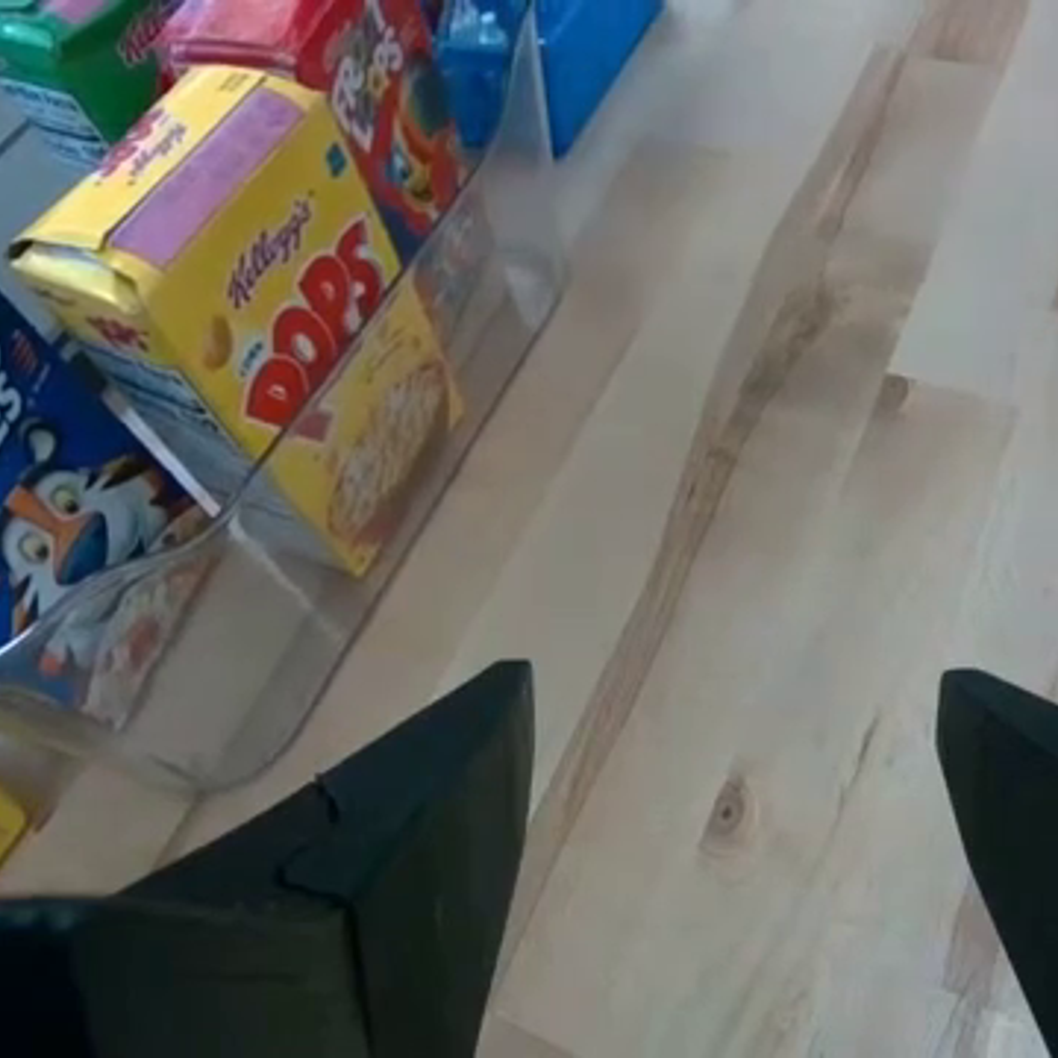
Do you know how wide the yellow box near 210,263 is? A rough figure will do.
0.08 meters
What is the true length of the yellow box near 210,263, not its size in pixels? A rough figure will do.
0.12 meters
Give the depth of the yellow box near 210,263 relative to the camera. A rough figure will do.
0.21 meters
